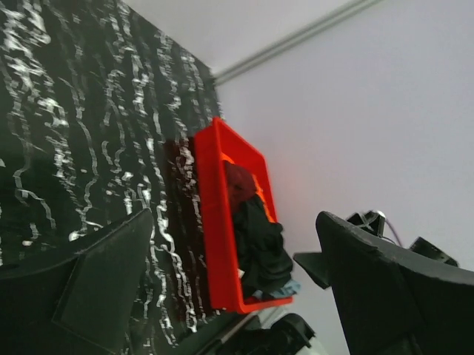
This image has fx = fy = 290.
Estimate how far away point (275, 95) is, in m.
0.931
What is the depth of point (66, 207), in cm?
37.2
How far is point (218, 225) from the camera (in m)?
0.596
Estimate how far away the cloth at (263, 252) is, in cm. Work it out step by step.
True size ~ 22.3 cm
Edges: (254, 194), (270, 293)
Apparent size = sqrt((270 - 254)**2 + (293 - 194)**2) = 100 px
Depth = focal length * true size / apparent size = 290 * 22.3 / 100 = 64.7 cm
